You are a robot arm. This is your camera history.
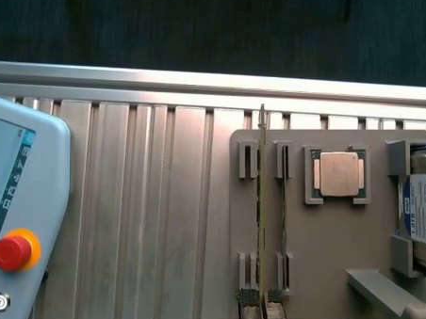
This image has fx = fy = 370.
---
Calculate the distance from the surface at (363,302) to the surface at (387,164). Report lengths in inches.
5.6

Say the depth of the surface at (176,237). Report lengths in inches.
15.0

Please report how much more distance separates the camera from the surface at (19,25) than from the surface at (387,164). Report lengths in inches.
36.5

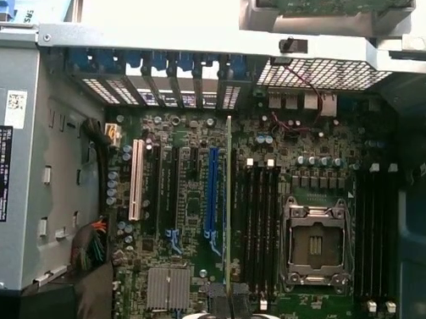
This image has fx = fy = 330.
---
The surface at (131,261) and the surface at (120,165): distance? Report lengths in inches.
4.2

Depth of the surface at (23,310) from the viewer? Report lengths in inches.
8.4

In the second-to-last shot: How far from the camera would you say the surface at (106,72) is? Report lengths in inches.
15.6

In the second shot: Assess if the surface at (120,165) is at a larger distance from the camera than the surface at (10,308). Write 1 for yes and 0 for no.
1

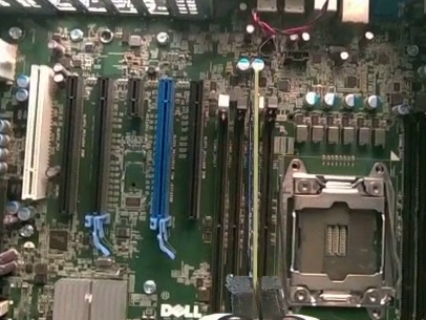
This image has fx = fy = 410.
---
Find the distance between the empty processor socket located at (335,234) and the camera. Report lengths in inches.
10.8

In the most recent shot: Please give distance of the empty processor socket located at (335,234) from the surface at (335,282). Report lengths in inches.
1.2

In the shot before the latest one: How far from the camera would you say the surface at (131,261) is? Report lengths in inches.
14.2

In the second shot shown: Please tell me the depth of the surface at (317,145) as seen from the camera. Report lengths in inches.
14.8

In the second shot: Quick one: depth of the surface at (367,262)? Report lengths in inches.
14.3

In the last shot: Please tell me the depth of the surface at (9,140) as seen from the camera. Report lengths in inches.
11.1

